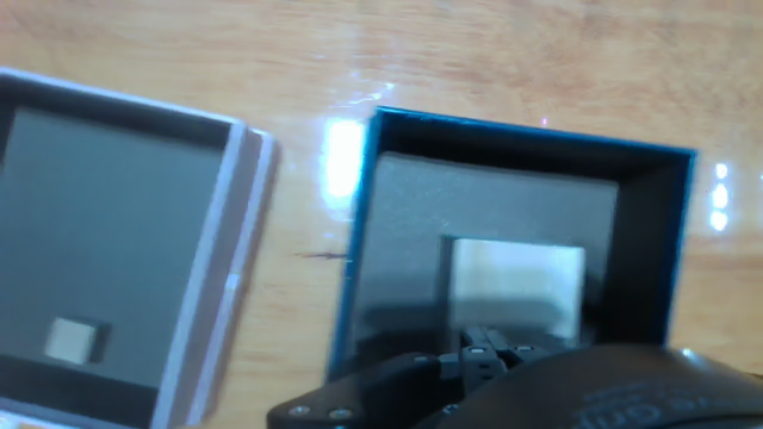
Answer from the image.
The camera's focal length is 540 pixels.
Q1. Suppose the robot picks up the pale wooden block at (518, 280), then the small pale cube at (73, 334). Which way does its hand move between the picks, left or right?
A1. left

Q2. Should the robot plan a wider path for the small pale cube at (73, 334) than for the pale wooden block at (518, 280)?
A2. no

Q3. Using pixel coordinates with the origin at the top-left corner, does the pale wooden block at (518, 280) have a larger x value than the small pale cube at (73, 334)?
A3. yes

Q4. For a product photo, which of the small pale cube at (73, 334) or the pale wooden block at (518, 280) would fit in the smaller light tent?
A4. the small pale cube

